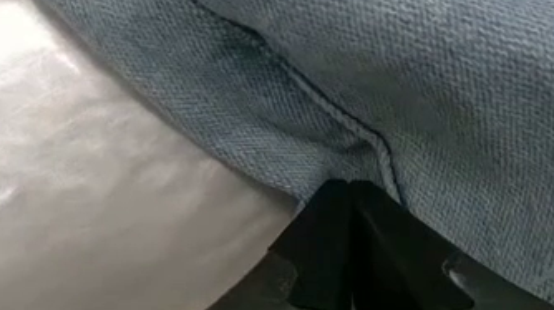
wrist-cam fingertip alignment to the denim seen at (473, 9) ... right 21 millimeters and up 41 millimeters
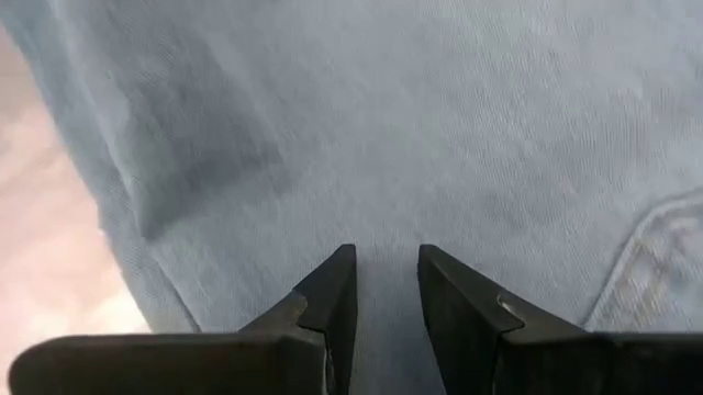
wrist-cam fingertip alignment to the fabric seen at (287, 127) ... left 36 millimeters and up 35 millimeters
